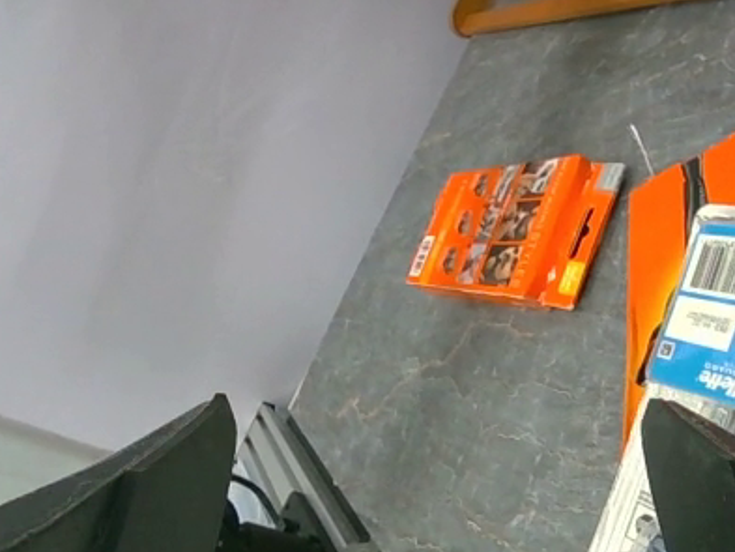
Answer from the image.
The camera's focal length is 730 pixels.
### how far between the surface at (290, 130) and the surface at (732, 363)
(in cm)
~62.1 cm

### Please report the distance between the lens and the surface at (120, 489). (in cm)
~10.1 cm

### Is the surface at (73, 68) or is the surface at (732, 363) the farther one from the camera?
the surface at (73, 68)

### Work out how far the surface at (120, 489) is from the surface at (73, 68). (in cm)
~73.0 cm

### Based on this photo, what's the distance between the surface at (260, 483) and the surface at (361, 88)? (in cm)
~43.4 cm

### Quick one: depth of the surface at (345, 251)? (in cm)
~84.6 cm

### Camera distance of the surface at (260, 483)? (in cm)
~75.6 cm

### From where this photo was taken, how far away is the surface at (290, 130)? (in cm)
~80.8 cm

